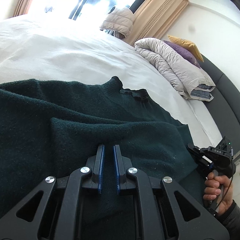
### the rolled duvet at (172, 64) or the white bed at (56, 55) nearer to camera
Answer in JSON.
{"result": "white bed"}

### Is the spot at pixel (168, 69) more than 500 mm from where the picture was taken? Answer in JSON.
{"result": true}

### Which of the spot at pixel (170, 103) and the spot at pixel (74, 191) is at the greater distance from the camera? Answer in JSON.
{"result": "spot at pixel (170, 103)"}

### Quick sanity check: the spot at pixel (109, 32) more than 4000 mm out from the camera? Answer in JSON.
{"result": false}

### Determine the additional camera distance of the spot at pixel (22, 68) over the spot at pixel (86, 173). Answer in millimetres. Answer in JSON.
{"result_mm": 40}

### What distance is there between the rolled duvet at (172, 64) and the white bed at (56, 55), in millimetres? Answer in JSON.
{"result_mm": 1011}

### depth from camera for the spot at pixel (36, 121)
Answer in millimetres. Answer in JSON.
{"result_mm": 84}

